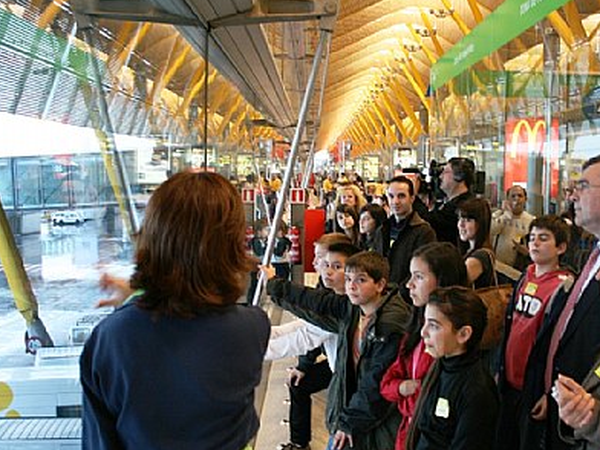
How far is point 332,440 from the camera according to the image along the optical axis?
356 cm

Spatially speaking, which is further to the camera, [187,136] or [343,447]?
[187,136]

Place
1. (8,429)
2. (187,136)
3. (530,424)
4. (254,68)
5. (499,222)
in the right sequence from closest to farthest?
(8,429) < (530,424) < (187,136) < (254,68) < (499,222)

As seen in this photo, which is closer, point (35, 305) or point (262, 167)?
point (35, 305)

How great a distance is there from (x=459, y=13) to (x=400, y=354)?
2412 cm

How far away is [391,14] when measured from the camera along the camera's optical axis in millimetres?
28595

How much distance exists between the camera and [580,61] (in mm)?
6985

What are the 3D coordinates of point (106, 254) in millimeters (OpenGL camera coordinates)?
(-694, -107, -2823)

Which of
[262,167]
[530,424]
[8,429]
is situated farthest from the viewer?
[262,167]

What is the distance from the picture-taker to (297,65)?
952 cm

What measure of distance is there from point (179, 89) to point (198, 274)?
271 cm

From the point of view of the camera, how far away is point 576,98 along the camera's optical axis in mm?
7121

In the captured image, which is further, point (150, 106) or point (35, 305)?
point (150, 106)

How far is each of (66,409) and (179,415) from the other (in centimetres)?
97

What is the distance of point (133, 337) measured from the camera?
61.1 inches

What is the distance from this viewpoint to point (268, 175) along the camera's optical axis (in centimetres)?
1925

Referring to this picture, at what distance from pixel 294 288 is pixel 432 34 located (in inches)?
951

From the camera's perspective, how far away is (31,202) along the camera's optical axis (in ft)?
7.14

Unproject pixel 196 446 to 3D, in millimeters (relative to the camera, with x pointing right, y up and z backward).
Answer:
(-209, -450, -1591)

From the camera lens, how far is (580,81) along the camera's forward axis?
7.03 m

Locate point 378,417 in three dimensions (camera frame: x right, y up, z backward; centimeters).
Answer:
(34, -82, -329)

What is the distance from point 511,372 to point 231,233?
2276 millimetres

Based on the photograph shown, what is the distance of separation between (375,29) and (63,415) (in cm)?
3042
